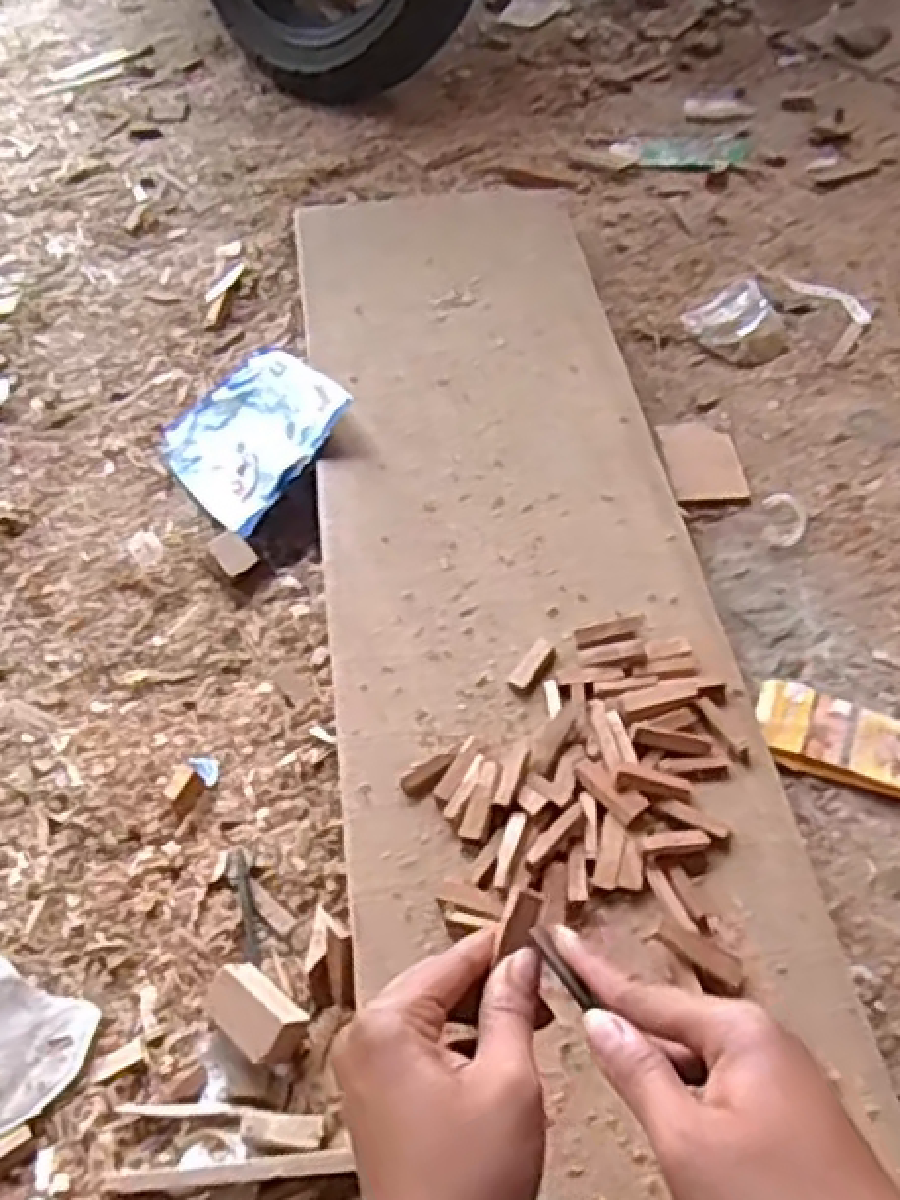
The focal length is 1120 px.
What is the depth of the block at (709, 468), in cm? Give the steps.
Endpoints: (656, 428), (748, 501)
Actual size: about 10.2 cm
Apparent size = sqrt((748 - 656)^2 + (501 - 428)^2) = 117 px
Distance from the camera = focal length * actual size / apparent size = 1120 * 10.2 / 117 = 97.6 cm
